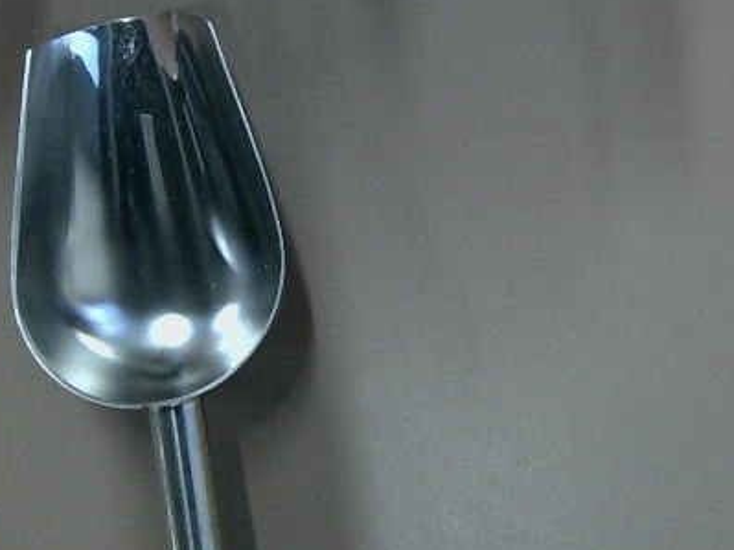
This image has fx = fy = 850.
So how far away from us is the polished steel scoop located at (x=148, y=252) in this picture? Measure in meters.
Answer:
Roughly 0.321 m
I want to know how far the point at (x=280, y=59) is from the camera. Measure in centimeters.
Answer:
Roughly 33.8 cm
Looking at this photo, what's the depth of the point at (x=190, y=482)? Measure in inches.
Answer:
Roughly 12.2 in
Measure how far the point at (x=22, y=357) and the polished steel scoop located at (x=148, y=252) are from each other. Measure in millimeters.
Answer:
Roughly 83 mm
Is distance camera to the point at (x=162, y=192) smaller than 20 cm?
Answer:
No
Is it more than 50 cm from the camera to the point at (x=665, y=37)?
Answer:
No
